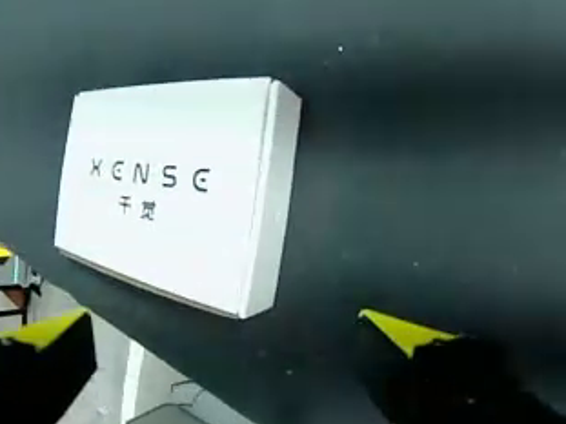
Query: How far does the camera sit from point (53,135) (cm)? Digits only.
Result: 37.5
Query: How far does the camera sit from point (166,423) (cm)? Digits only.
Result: 99.2
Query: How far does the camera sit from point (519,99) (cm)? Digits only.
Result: 19.2
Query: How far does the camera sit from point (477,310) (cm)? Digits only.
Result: 20.2
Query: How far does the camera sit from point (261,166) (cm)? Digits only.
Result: 22.0
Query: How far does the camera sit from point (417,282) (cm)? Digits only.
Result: 21.8
